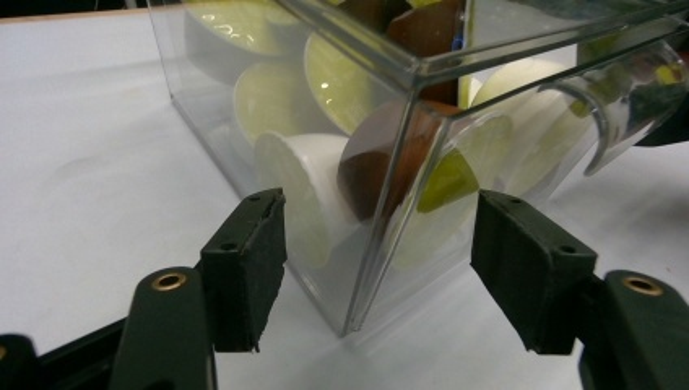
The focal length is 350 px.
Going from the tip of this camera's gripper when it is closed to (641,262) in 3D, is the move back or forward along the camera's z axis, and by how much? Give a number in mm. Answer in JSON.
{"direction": "forward", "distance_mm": 123}

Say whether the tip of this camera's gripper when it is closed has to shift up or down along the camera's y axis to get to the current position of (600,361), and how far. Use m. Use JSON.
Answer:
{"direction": "down", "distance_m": 0.022}

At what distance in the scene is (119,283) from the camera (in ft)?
0.54

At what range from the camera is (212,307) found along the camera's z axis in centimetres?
6.7

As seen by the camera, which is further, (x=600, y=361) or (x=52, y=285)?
(x=52, y=285)

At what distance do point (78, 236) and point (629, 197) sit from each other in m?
0.39

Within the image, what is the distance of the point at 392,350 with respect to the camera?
17.6 centimetres

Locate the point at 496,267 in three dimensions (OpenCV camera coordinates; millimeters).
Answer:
(37, 18, 86)

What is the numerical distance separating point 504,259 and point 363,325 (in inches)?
4.43

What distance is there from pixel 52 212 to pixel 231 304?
0.17 m

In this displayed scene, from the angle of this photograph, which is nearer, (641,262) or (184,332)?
(184,332)

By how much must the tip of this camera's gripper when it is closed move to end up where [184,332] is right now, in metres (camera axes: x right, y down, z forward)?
(-0.034, 0.013, -0.061)

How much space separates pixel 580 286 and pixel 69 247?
0.683 ft

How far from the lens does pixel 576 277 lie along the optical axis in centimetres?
6.7

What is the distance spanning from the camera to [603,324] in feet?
0.20

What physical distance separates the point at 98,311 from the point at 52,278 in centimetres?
2.8

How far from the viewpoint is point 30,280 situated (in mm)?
156

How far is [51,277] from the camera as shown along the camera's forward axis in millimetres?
160

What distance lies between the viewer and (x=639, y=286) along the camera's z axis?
0.06m

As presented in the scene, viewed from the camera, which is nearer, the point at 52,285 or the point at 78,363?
the point at 78,363

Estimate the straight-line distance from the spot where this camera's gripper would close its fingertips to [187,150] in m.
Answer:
0.18

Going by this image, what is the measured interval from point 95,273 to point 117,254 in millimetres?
13

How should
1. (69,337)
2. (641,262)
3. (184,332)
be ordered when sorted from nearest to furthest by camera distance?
(184,332) → (69,337) → (641,262)

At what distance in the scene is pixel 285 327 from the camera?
172 mm

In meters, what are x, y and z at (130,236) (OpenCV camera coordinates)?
(-0.112, 0.022, 0.184)

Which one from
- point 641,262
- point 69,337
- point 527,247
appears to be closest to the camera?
point 527,247

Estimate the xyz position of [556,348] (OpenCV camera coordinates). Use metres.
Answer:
(0.043, 0.031, 0.071)
